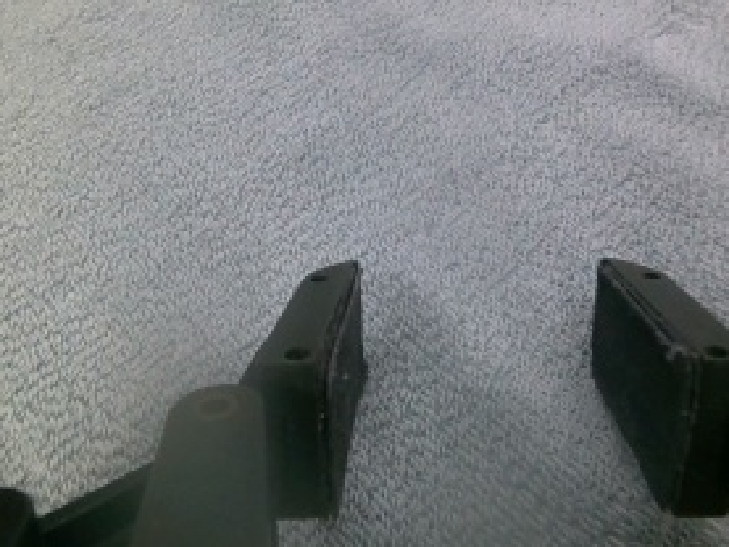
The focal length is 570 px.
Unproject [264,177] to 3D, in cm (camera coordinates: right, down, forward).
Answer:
(-2.8, -2.8, 16.9)

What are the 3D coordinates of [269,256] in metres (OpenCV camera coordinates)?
(-0.025, -0.005, 0.156)

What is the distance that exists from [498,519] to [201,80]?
160 mm

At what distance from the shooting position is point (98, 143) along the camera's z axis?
0.19m

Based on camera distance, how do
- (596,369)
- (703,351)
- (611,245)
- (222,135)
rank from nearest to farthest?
1. (703,351)
2. (596,369)
3. (611,245)
4. (222,135)

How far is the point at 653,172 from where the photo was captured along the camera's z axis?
14.8 centimetres

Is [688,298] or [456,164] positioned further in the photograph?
[456,164]

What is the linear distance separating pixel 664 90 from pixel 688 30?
0.094ft

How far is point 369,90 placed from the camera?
180 millimetres

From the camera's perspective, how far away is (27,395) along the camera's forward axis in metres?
0.15

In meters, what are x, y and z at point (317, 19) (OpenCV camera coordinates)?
(-0.016, -0.087, 0.199)

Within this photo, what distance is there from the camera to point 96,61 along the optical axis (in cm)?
20.6

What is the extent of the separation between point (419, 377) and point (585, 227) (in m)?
0.06

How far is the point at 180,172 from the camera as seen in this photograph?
0.17 meters

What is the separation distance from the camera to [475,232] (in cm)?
14.9

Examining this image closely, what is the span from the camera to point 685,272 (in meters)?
0.13

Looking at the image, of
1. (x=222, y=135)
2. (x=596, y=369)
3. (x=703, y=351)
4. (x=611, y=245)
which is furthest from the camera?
(x=222, y=135)

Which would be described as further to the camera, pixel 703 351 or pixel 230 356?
pixel 230 356

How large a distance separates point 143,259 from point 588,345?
4.63 inches

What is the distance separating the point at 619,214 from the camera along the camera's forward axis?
144 mm

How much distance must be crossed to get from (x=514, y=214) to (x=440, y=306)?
0.03 metres

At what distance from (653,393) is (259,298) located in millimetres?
99

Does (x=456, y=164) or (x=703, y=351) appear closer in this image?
(x=703, y=351)
